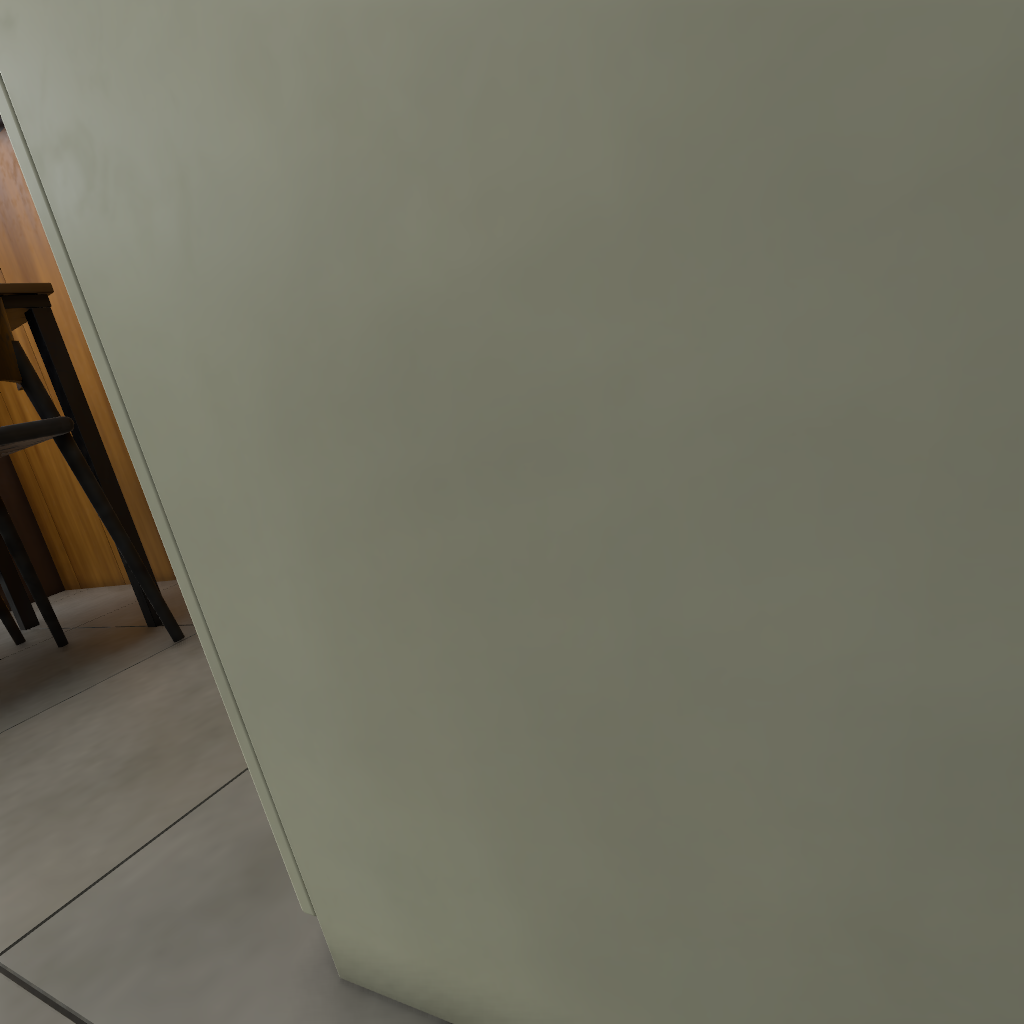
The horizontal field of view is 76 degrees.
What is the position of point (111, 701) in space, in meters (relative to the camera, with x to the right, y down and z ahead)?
(-0.619, 0.293, 1.012)

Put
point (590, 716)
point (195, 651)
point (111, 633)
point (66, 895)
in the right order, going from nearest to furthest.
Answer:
1. point (590, 716)
2. point (66, 895)
3. point (195, 651)
4. point (111, 633)

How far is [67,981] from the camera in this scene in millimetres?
454

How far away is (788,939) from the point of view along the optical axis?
0.23 metres

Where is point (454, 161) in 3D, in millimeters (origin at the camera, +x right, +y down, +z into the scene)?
(-18, -107, 200)

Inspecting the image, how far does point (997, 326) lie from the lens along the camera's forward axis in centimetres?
14.7

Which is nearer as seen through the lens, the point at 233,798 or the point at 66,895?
the point at 66,895

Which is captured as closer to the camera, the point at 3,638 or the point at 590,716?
the point at 590,716

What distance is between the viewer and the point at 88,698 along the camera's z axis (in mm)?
1056

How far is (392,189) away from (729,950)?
11.52 inches

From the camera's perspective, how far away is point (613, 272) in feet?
0.61

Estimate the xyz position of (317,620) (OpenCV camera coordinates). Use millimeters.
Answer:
(-90, 50, 302)

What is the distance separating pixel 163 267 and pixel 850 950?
36.7 centimetres

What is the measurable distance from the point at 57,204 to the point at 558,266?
0.857 ft

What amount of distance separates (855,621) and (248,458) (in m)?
0.25

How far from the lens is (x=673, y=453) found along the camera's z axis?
0.636 ft

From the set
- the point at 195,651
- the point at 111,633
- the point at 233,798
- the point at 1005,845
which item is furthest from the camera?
the point at 111,633

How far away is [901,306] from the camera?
15.5cm

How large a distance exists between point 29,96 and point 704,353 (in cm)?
32.3

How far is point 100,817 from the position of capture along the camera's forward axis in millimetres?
667

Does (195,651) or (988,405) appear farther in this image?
(195,651)

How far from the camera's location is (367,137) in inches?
8.38

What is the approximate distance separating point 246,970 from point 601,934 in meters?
0.28
